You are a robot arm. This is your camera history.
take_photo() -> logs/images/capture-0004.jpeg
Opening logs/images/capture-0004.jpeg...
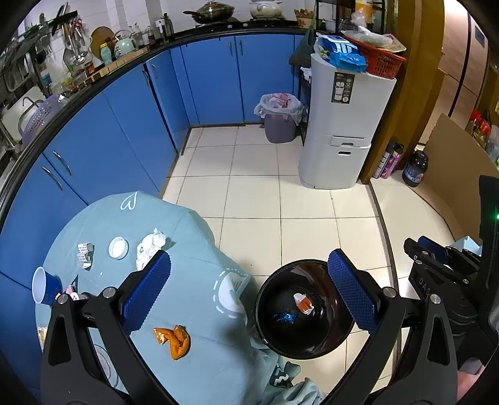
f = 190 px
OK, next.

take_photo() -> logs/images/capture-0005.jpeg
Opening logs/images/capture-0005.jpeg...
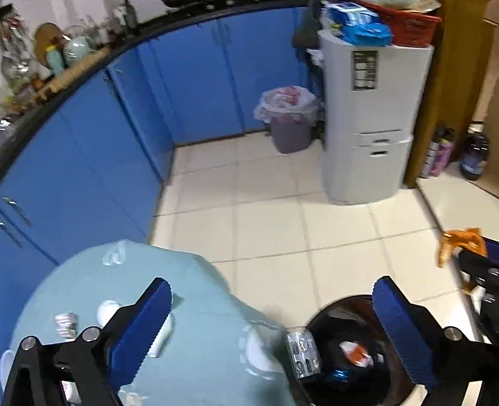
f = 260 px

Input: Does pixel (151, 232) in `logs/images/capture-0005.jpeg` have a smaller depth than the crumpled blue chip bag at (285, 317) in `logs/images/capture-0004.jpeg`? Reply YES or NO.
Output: NO.
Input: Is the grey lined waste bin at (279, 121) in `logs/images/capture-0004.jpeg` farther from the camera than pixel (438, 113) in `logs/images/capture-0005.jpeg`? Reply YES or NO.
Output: YES.
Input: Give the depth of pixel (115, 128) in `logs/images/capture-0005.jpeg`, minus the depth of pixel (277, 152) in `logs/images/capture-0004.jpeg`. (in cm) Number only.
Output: -33.5
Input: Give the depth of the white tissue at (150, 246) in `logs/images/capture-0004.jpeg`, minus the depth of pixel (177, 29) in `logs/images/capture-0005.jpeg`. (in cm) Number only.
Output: -79.7
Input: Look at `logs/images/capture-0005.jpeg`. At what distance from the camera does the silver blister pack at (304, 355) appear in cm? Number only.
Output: 34.3
